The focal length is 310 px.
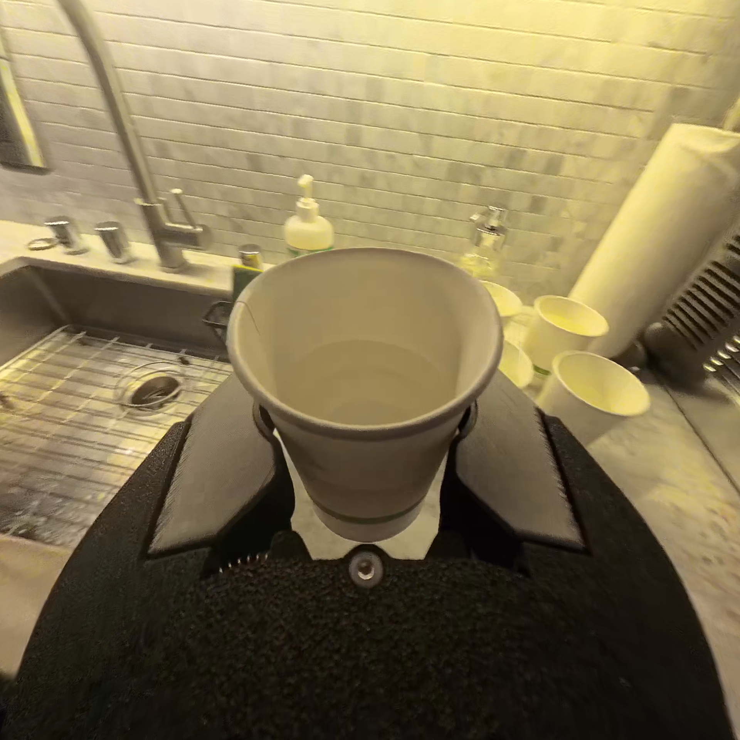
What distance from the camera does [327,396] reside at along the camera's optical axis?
14.8 centimetres

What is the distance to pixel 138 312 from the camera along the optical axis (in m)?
0.65

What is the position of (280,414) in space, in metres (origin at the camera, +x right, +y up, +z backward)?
(-0.021, -0.010, -0.071)

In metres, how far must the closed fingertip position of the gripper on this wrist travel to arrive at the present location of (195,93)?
0.59

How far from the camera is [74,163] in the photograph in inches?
22.68

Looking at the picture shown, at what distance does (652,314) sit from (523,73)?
36.9 centimetres

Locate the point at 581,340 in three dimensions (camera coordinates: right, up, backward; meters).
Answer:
(0.259, 0.036, -0.380)

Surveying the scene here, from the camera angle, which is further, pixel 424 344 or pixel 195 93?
pixel 195 93

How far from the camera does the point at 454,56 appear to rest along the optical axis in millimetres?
406

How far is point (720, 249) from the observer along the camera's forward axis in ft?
1.39

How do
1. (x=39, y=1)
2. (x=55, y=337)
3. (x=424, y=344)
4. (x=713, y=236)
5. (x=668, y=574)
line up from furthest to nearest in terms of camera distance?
(x=55, y=337), (x=39, y=1), (x=713, y=236), (x=424, y=344), (x=668, y=574)

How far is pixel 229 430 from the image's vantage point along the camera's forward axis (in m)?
0.08

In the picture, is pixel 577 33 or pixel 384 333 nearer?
pixel 384 333

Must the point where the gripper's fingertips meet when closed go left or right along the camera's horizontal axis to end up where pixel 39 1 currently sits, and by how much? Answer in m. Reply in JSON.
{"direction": "left", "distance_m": 0.461}

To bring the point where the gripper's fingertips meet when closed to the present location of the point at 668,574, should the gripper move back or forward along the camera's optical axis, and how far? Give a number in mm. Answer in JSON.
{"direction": "back", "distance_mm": 97}

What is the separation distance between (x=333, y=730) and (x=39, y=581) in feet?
1.18

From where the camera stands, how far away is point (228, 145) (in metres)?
0.52

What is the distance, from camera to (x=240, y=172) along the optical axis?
543 mm

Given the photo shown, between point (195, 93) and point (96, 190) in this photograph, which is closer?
point (195, 93)

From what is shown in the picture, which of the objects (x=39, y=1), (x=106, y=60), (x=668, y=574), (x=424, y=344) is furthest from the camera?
(x=39, y=1)

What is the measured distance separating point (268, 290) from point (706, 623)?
441 mm

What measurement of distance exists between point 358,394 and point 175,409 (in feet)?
1.84

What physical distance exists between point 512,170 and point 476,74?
0.13 meters

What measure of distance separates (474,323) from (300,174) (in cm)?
55.6

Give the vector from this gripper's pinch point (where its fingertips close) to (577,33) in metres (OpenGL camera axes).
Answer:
(0.251, 0.393, -0.223)

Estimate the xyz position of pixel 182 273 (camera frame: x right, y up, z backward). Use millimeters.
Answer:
(-360, 184, -594)

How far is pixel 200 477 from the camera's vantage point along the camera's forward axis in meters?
0.07
